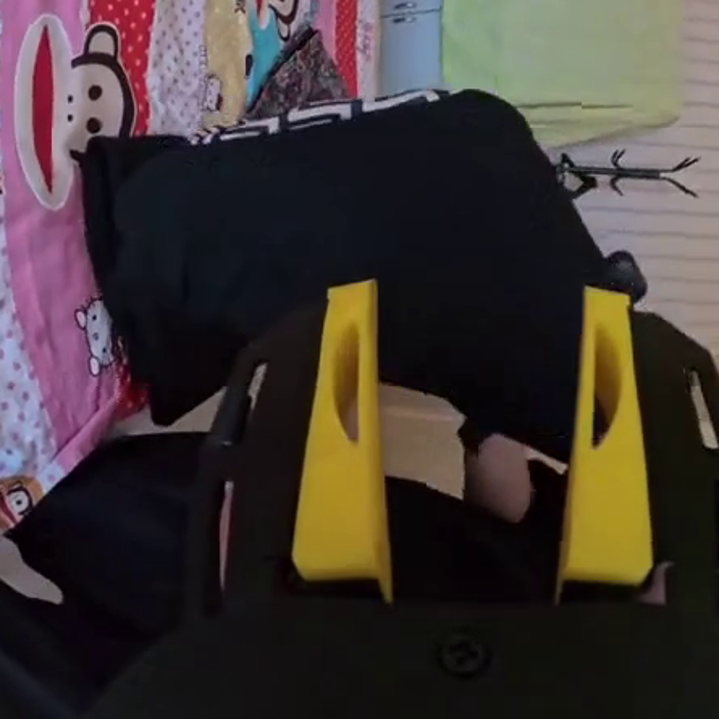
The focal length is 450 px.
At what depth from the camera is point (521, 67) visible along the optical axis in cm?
171.2

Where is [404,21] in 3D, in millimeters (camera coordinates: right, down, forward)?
(129, -1606, 1821)

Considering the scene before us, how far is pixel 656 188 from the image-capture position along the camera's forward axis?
78.44 inches

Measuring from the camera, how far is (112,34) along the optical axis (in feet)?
1.47

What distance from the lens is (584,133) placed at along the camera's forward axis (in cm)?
187.7

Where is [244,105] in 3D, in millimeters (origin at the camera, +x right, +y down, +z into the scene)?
(-218, -420, 712)

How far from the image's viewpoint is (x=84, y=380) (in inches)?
19.71

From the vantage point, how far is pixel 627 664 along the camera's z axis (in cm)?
4.4

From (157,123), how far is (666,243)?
8.272 feet

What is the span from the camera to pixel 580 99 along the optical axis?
170.9 cm

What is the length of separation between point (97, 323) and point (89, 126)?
0.23 metres

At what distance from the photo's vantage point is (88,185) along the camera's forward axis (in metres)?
0.47

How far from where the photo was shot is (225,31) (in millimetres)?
619

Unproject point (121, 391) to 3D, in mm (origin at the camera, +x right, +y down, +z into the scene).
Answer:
(-301, 46, 553)
